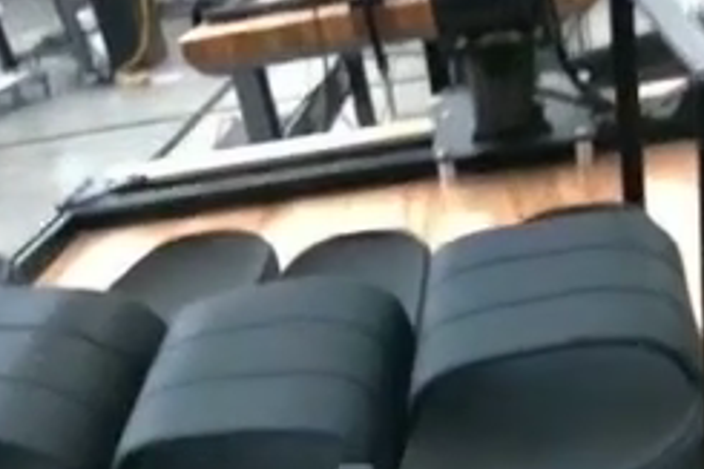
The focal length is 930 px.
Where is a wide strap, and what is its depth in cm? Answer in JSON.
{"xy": [283, 358], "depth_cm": 29.4}
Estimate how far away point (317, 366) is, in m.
0.291
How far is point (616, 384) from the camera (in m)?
0.278
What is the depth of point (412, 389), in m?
0.291
